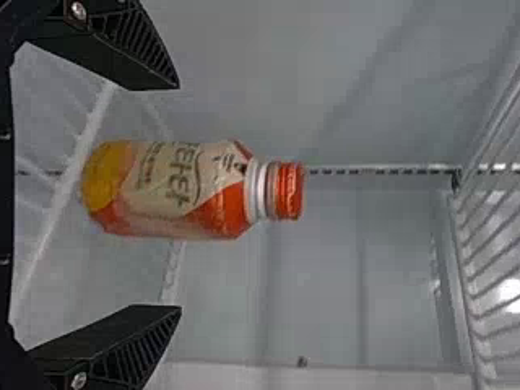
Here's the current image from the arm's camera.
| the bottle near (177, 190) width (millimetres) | 57 |
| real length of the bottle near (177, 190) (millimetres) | 129 |
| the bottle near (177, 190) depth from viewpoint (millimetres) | 199 |
